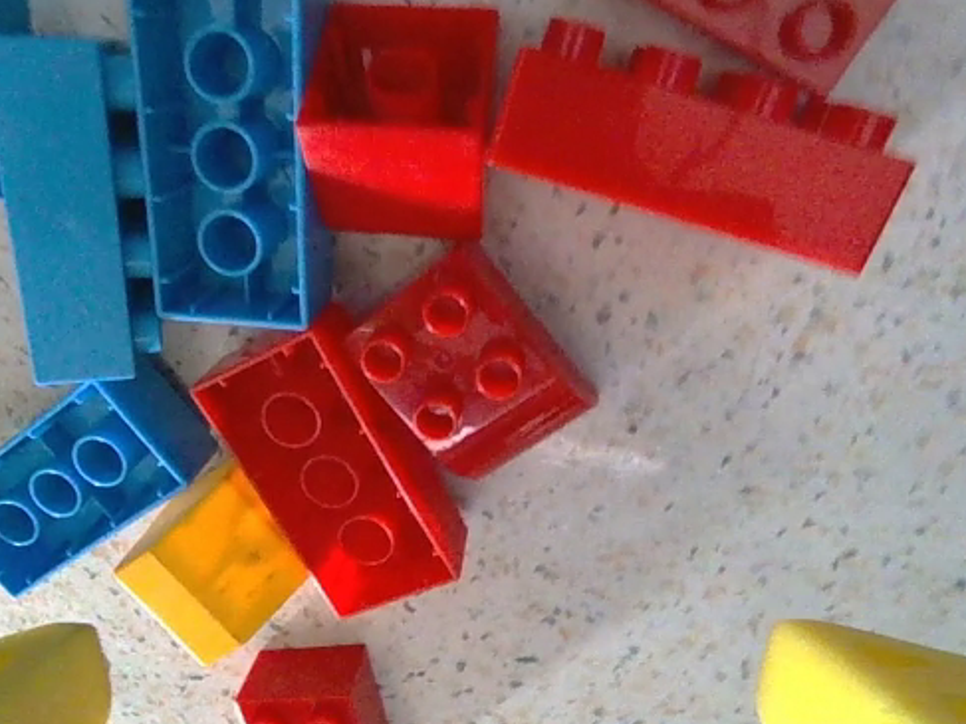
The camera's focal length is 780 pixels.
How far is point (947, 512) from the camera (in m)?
0.170
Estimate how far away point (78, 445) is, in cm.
17.1
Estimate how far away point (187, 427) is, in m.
0.180
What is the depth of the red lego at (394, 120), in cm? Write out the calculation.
Real span ≈ 4.1 cm
Edges: (387, 231), (403, 5)
Apparent span = sqrt((403 - 387)^2 + (231 - 5)^2) = 227 px
Depth = focal length * real span / apparent span = 780 * 4.1 / 227 = 14.1 cm
